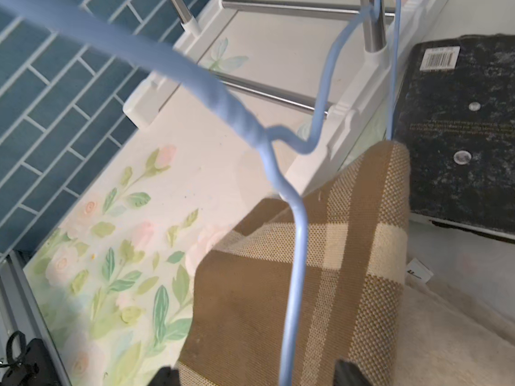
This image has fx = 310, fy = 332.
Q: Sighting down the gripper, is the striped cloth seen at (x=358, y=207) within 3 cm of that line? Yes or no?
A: No.
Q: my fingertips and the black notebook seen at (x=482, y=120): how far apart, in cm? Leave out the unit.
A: 34.7
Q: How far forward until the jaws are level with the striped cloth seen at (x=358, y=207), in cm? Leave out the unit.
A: 9.2
